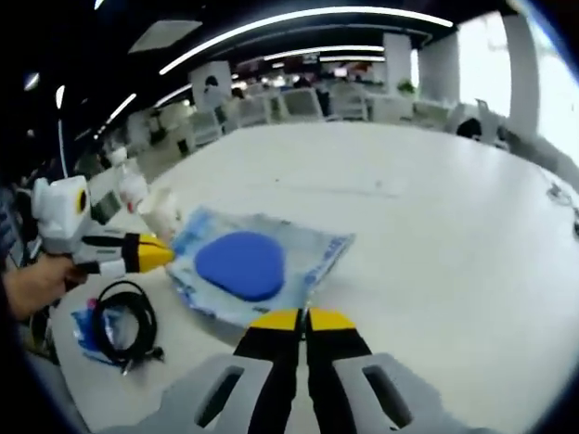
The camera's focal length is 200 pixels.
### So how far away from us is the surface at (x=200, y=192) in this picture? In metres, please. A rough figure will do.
The depth is 0.42 metres.

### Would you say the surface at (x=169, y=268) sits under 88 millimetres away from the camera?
no

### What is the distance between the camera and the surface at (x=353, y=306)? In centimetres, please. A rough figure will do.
The depth is 17 centimetres.

